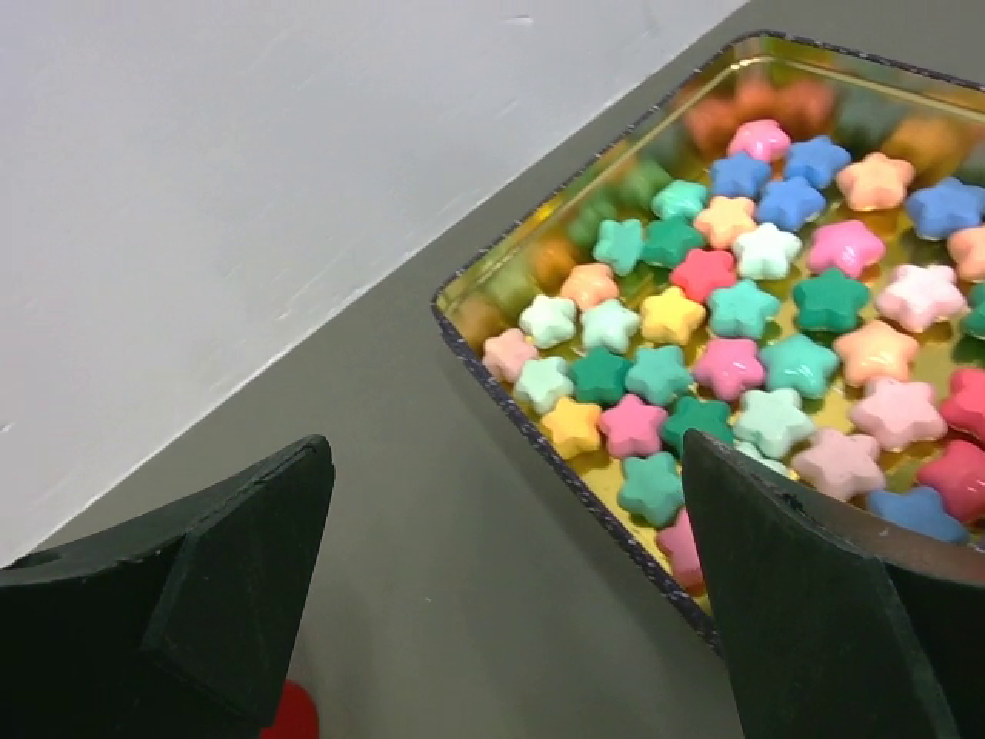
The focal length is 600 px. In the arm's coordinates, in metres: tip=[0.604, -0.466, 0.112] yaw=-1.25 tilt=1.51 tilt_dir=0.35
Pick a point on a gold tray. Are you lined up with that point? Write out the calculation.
Gold tray: pixel (873, 103)
Going straight down, the gripper lands at: (592, 551)
Gap right in the image ≈ 0.129 m
Gap up in the image ≈ 0.136 m
Image right, in the arm's axes = (cos(yaw), sin(yaw)) = (cos(-1.25), sin(-1.25)) = (0.315, -0.949)
Image up, in the arm's axes = (-sin(yaw), cos(yaw)) = (0.949, 0.315)
Move = gap right × image right + gap up × image up = 0.129 × (0.315, -0.949) + 0.136 × (0.949, 0.315) = (0.170, -0.080) m
Target = tip + move = (0.604, -0.466) + (0.170, -0.080) = (0.774, -0.546) m
Distance to move = √(0.170² + (-0.080)²) = 0.188 m
Lined up (within 0.02 m)? 0.188 ≥ 0.02, so no
